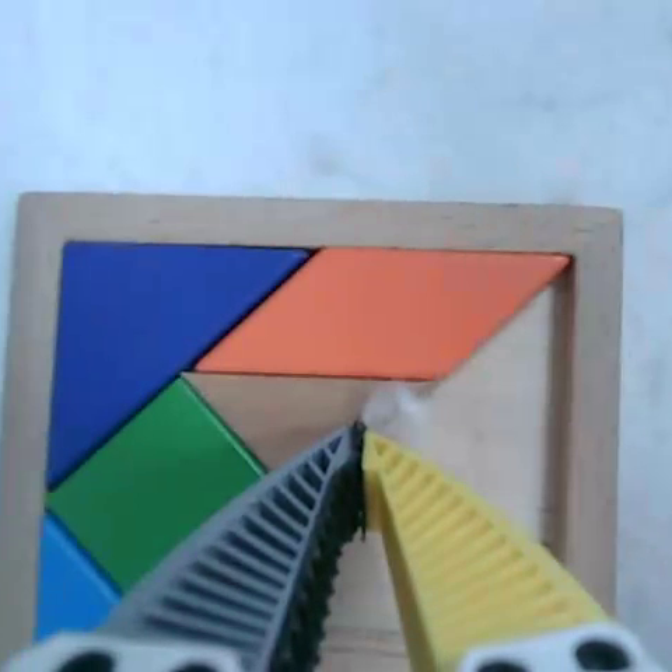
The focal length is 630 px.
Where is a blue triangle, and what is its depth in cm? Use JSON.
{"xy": [144, 308], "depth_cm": 12.4}
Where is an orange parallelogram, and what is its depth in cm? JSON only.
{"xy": [363, 311], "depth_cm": 12.3}
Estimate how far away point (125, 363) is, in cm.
12.3
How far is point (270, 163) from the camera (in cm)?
13.5
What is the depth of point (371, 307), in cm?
12.3
